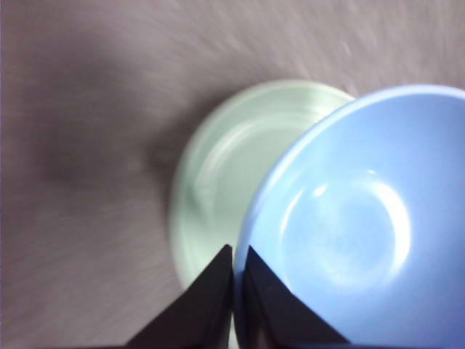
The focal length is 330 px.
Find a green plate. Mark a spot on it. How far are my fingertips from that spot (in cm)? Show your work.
Where the fingertips would meet: at (240, 254), depth ≈ 12.3 cm
Green plate: at (236, 145), depth ≈ 24.4 cm
Forward = object depth - fingertip depth = 24.4 - 12.3 = 12.1 cm
Right of the fingertips ≈ -0.2 cm
Down from the fingertips ≈ -5.1 cm
Straight-line distance = √(forward² + right² + down²) = √(12.1² + (-0.2)² + (-5.1)²) = 13.1 cm
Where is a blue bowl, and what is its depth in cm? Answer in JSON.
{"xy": [356, 218], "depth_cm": 15.7}
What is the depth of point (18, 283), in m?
0.195
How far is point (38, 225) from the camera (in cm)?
20.4
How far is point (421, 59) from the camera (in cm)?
33.1
